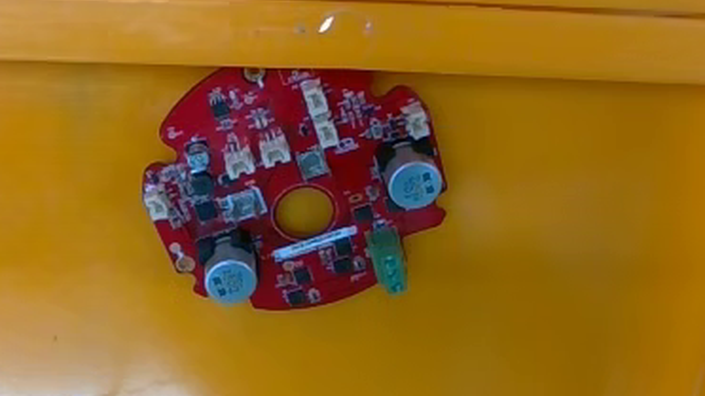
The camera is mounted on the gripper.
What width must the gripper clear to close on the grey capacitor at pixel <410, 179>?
about 18 mm
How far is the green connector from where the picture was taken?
about 236 mm
